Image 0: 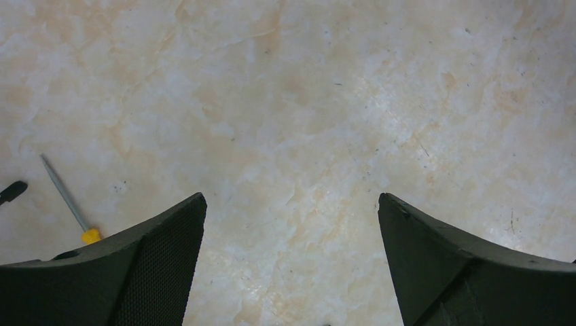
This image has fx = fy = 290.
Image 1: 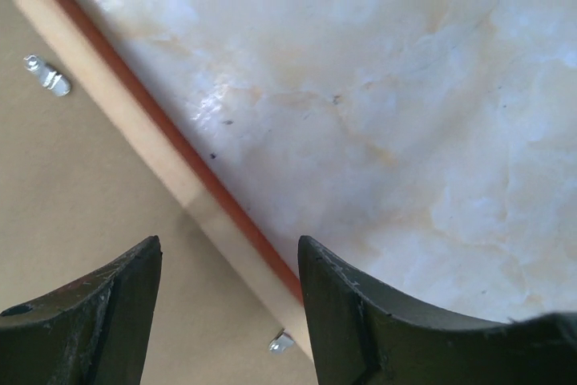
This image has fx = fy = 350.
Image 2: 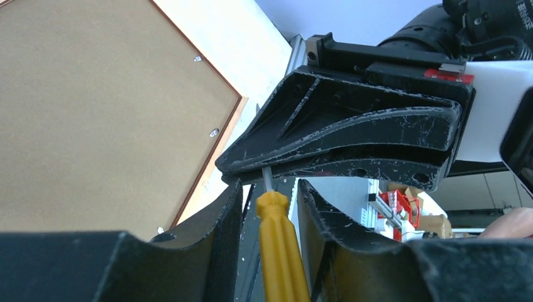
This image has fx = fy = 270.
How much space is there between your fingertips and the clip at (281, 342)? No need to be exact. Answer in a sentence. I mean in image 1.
The fingertips are 7cm from the clip at (281, 342).

